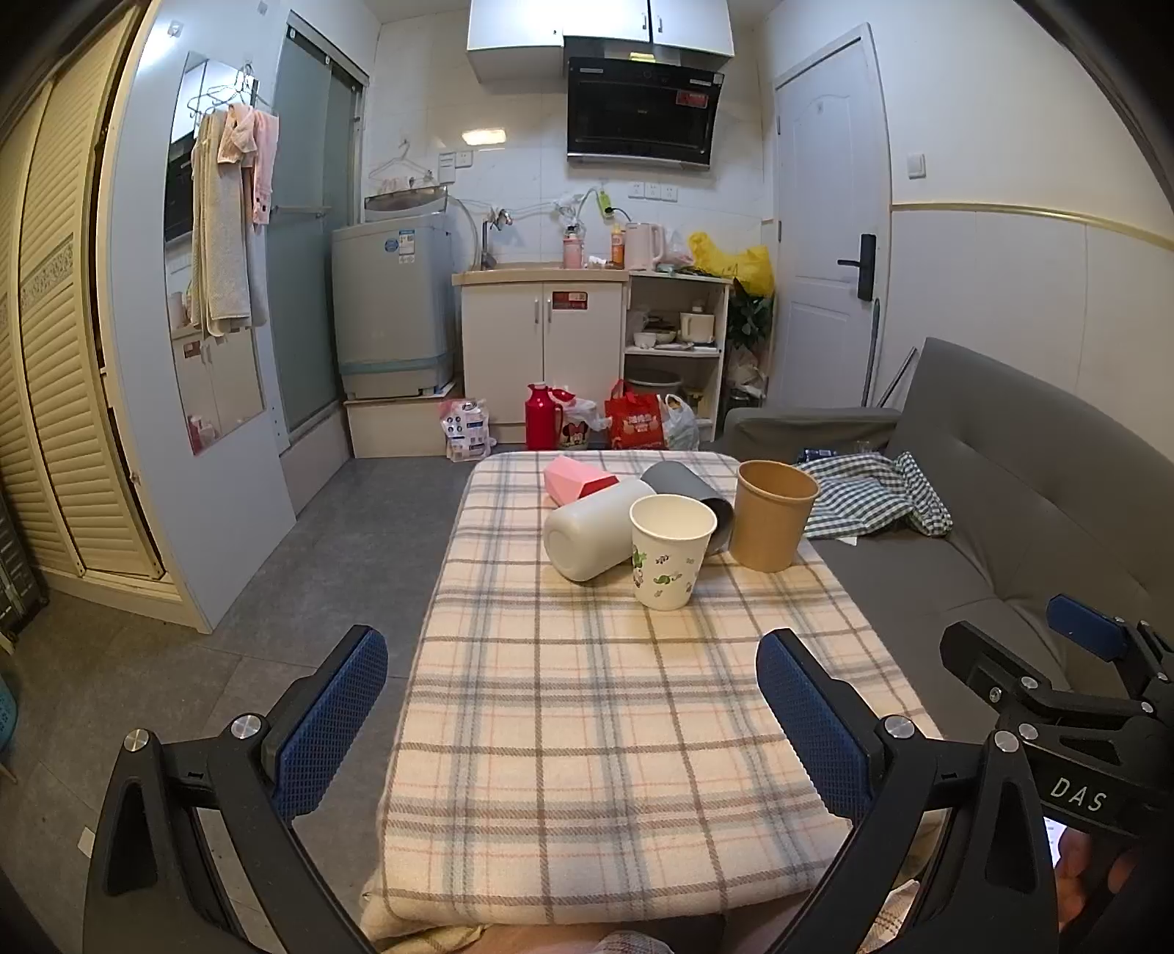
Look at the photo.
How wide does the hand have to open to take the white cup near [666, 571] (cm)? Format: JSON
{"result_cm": 5.7}
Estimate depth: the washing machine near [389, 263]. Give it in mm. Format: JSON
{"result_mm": 1555}
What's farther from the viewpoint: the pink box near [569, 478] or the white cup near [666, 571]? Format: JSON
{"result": "pink box"}
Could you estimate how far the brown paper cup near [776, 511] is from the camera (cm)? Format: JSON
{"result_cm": 38.4}
